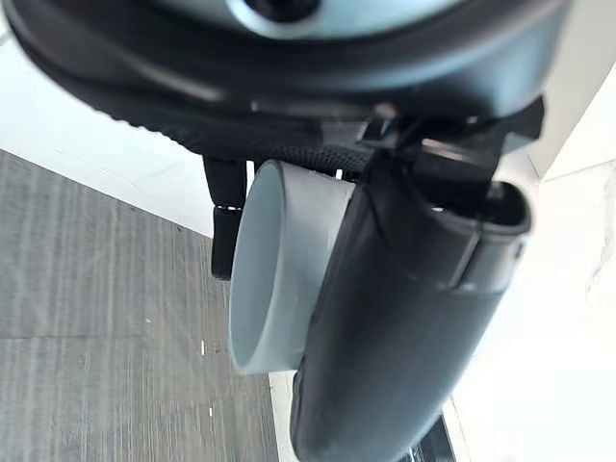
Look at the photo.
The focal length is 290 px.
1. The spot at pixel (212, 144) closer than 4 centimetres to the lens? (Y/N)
N
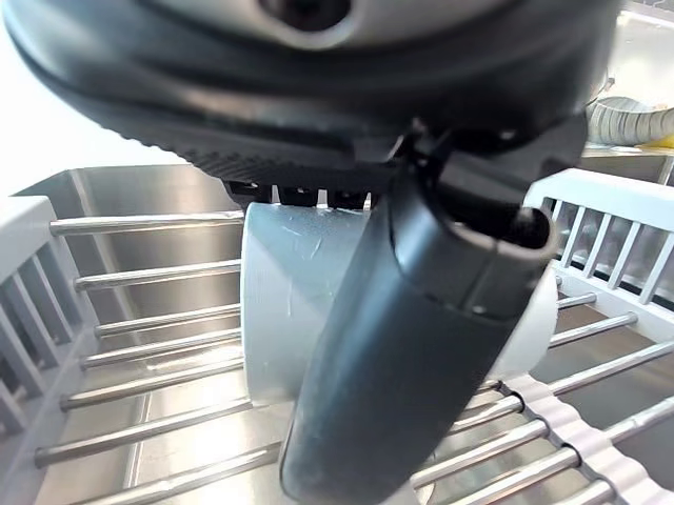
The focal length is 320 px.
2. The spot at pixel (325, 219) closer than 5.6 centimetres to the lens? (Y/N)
N
